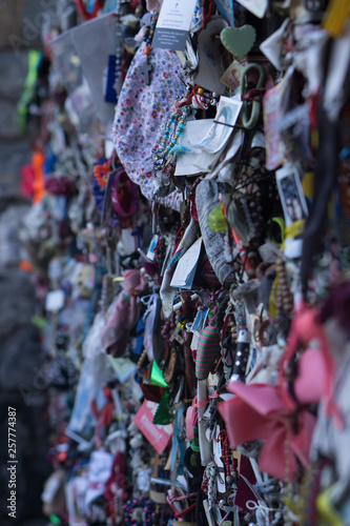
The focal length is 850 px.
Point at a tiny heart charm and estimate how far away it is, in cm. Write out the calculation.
Position in the image: (239, 39)
Endpoints: (222, 42), (255, 36)
Apparent size = √((255 − 222)² + (42 − 36)²) = 34 px
True size ≈ 3.8 cm
Distance = focal length × true size ÷ apparent size = 850 × 3.8 ÷ 34 = 95.0 cm
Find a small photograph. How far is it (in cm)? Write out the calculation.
Position in the image: (291, 195)
Endpoints: (285, 166), (296, 220)
Apparent size = √((296 − 285)² + (220 − 166)²) = 55 px
True size ≈ 5.5 cm
Distance = focal length × true size ÷ apparent size = 850 × 5.5 ÷ 55 = 85.0 cm
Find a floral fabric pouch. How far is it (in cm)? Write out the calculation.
Position in the image: (146, 117)
Endpoints: (142, 193), (152, 49)
Apparent size = √((152 − 142)² + (193 − 49)²) = 144 px
True size ≈ 19.7 cm
Distance = focal length × true size ÷ apparent size = 850 × 19.7 ÷ 144 = 116.3 cm
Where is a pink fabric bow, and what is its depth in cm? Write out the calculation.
Position in the image: (267, 427)
Endpoints: (228, 387), (306, 464)
Apparent size = √((306 − 228)² + (464 − 387)²) = 110 px
True size ≈ 10.6 cm
Distance = focal length × true size ÷ apparent size = 850 × 10.6 ÷ 110 = 81.9 cm
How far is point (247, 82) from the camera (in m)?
0.942
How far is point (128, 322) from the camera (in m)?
1.337
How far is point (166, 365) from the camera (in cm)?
121.2
